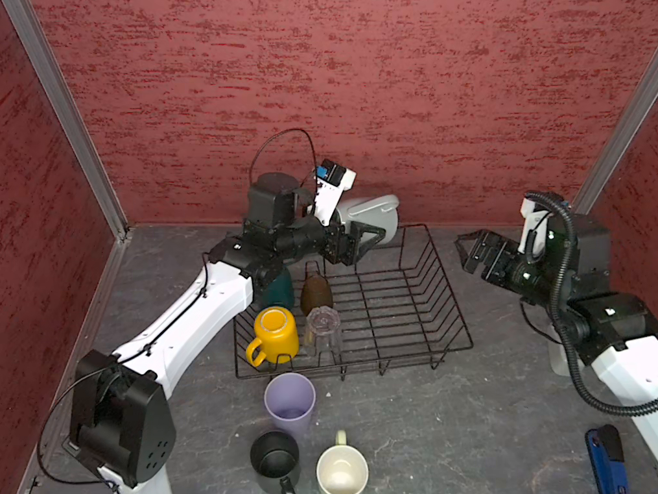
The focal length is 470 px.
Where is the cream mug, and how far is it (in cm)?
(343, 472), 82.7 cm
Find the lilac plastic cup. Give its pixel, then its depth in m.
(290, 396), 0.832 m
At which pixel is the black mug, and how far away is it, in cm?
(275, 457), 84.2 cm
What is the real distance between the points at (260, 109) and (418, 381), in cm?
66.2
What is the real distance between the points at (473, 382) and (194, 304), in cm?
64.6
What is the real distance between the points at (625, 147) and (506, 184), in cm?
25.9
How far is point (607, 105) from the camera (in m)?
1.01
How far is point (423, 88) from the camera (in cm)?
97.0
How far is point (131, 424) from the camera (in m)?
0.46
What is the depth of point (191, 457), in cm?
86.0
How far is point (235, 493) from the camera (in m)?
0.82
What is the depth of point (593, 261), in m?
0.54
